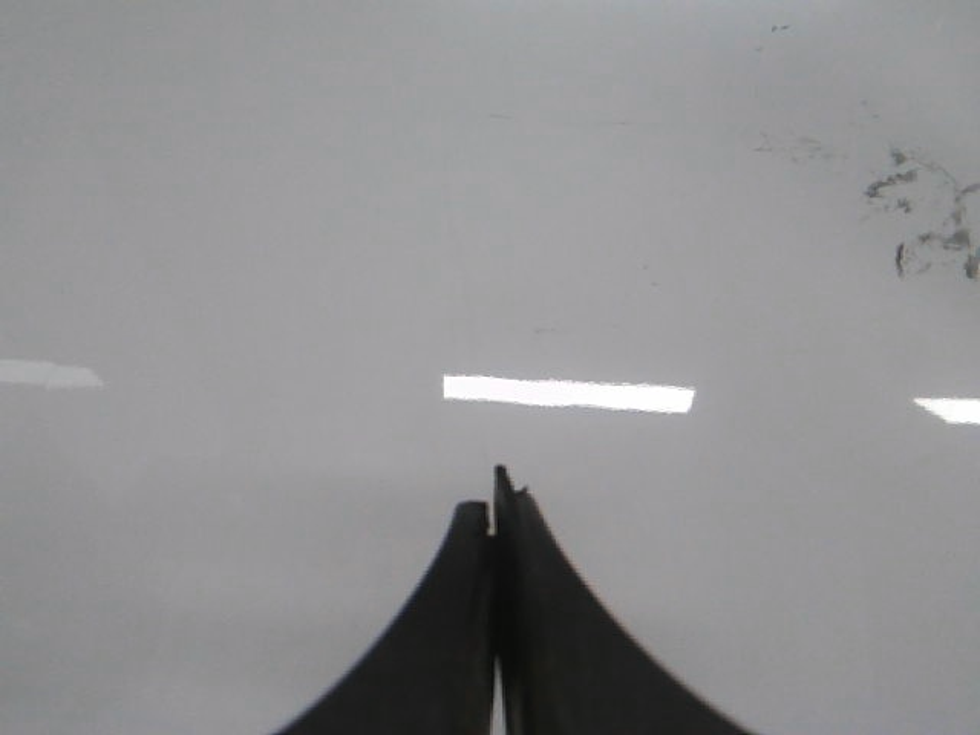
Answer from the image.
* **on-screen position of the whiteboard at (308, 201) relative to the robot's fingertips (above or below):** Above
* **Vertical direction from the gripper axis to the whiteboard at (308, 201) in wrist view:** Up
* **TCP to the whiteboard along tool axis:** 250 millimeters
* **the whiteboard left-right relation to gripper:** Left
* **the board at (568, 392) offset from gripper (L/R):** Right: 32 millimeters
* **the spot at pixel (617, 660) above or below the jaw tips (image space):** Below
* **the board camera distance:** 333 millimeters
